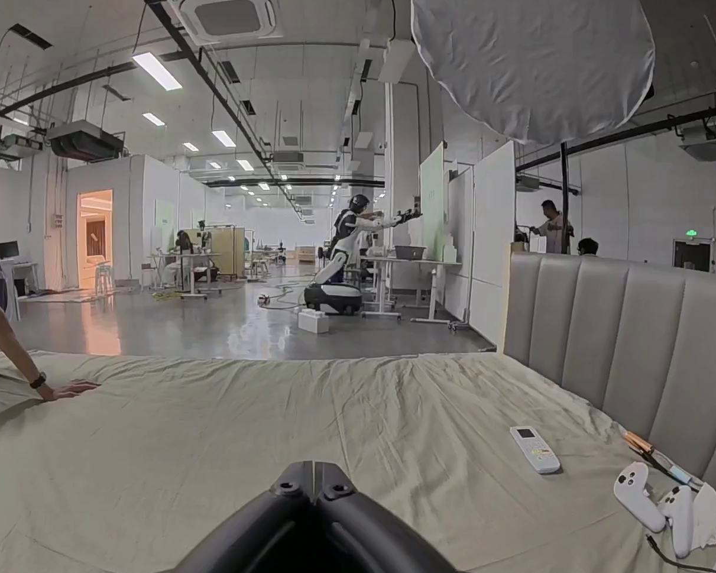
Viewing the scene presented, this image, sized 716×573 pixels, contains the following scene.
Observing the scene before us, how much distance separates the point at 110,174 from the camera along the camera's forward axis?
5820 millimetres

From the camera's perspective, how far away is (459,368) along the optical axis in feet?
3.115

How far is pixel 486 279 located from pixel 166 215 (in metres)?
6.865

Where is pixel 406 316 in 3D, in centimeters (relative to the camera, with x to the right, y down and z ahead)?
(62.7, 37.2, 428.6)

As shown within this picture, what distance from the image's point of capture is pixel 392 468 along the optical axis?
479 mm

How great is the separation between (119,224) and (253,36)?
5.158 meters

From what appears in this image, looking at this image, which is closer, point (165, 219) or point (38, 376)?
point (38, 376)

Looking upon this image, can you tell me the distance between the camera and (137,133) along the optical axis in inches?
242.28

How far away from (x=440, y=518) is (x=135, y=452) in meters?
0.496

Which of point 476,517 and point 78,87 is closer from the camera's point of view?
point 476,517

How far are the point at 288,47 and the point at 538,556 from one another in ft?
24.727

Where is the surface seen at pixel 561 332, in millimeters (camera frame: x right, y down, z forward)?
(551, 107, 798)

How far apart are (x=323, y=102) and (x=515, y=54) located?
7046mm

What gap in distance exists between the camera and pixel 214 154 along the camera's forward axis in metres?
7.211

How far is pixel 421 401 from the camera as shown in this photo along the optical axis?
73.5 cm

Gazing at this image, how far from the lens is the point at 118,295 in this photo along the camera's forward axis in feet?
17.318

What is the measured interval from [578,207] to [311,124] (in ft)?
23.423

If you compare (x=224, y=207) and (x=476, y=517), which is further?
(x=224, y=207)

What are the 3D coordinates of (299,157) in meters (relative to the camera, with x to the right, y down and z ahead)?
(-1.319, -3.084, 7.560)

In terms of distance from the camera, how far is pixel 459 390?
79.0 centimetres

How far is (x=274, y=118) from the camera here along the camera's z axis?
7296mm

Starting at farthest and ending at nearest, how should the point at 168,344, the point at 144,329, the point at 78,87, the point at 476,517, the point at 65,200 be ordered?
the point at 65,200 → the point at 78,87 → the point at 144,329 → the point at 168,344 → the point at 476,517

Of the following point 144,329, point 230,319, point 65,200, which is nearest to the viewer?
point 144,329
